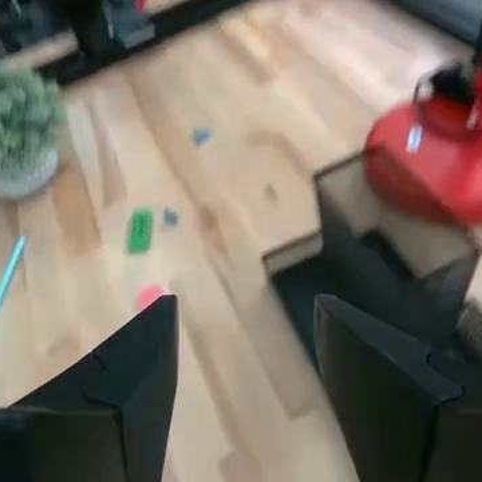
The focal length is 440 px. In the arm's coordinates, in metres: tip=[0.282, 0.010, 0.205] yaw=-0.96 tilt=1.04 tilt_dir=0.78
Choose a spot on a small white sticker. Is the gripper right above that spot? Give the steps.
Small white sticker: at (414, 138)
Where the gripper would land: (326, 469)
Offset right in the image ≈ 0.118 m
Offset up in the image ≈ 0.256 m
Image right, in the arm's axes = (cos(yaw), sin(yaw)) = (cos(-0.96), sin(-0.96)) = (0.574, -0.819)
Image up, in the arm's axes = (-sin(yaw), cos(yaw)) = (0.819, 0.574)
Move = offset right * image right + offset up * image up = 0.118 * (0.574, -0.819) + 0.256 * (0.819, 0.574) = (0.277, 0.050) m
Target = tip + move = (0.282, 0.010) + (0.277, 0.050) = (0.559, 0.060) m
Length of the move = sqrt(0.277^2 + 0.050^2) = 0.281 m
Lined up (within 0.02 m)? 0.281 >= 0.02, so no
